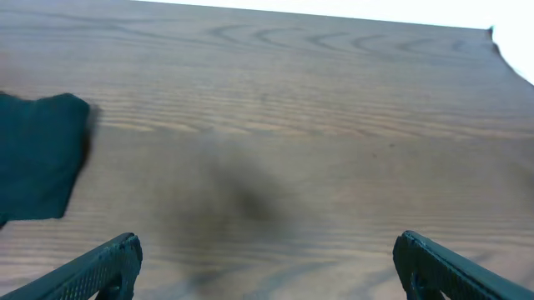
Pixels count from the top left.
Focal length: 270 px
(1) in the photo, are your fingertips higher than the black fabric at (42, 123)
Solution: No.
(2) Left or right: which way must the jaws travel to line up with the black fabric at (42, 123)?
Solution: Looks like left.
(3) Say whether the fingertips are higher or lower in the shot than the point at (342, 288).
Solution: The fingertips are higher in the shot.
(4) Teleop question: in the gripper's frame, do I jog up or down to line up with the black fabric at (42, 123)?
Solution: You'd move down.
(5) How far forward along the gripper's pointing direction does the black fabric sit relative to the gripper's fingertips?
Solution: 22.2 cm forward.
